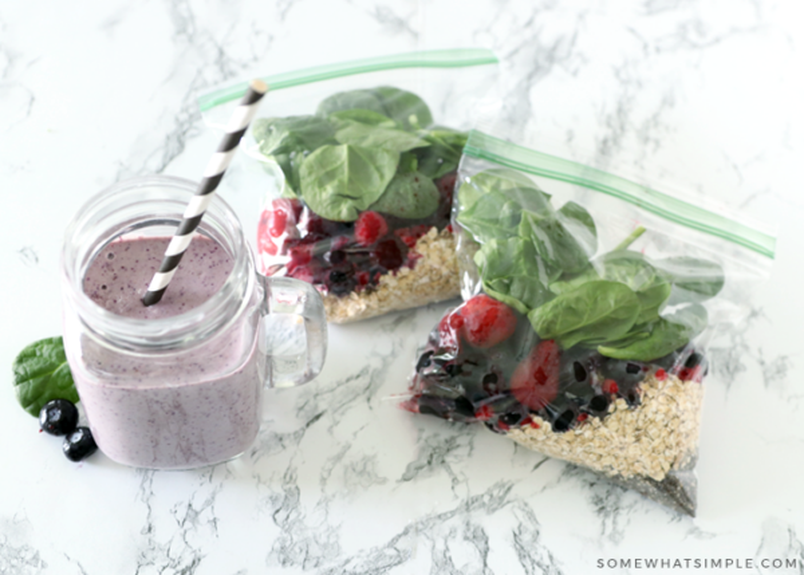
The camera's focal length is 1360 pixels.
Would you mind estimating how wide the paper straw at (204, 190) is? Tell me briefly.
Measured across, the paper straw at (204, 190) comes to 0.007 m.
Depth of the purple smoothie at (170, 381) from the viewer? Tell me briefly.
The estimated depth of the purple smoothie at (170, 381) from the camera is 0.636 m.
In the real world, how long is the green zipper seal at (617, 189)? Tell me briefly.
The estimated length of the green zipper seal at (617, 189) is 0.171 m.
